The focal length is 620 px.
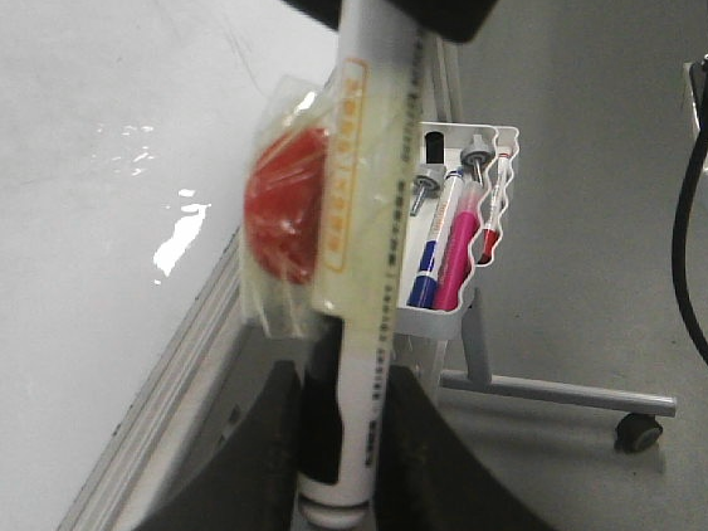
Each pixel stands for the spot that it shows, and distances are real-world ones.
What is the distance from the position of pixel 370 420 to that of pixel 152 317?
11.4cm

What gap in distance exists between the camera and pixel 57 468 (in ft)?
0.529

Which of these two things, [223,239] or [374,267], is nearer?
[374,267]

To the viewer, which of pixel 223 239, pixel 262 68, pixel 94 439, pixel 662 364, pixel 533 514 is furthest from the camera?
pixel 662 364

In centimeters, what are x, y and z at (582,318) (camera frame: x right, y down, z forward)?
(45.7, 10.6, 126.3)

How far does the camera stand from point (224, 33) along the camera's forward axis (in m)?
0.267

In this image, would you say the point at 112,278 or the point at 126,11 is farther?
the point at 126,11

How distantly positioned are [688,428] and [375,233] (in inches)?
45.98

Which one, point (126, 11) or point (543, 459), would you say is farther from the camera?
point (543, 459)

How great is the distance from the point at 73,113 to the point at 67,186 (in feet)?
0.096

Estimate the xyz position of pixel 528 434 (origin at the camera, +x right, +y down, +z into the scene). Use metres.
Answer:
(0.309, 0.299, 1.129)

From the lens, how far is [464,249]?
0.424m

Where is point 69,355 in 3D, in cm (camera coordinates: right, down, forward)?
(-7.9, 2.5, 17.4)

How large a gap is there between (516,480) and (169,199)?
3.283ft

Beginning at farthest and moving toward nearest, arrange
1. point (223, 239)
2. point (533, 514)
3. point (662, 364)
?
1. point (662, 364)
2. point (223, 239)
3. point (533, 514)

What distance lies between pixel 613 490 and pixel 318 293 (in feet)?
3.585

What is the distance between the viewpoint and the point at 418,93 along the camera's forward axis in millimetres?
91

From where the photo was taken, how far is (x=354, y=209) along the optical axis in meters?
0.093

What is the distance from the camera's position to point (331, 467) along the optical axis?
9.8 cm

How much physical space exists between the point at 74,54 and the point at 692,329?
341 millimetres

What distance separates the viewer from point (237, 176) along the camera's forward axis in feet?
0.776

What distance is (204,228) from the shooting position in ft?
0.714

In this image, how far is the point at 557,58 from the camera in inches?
75.94
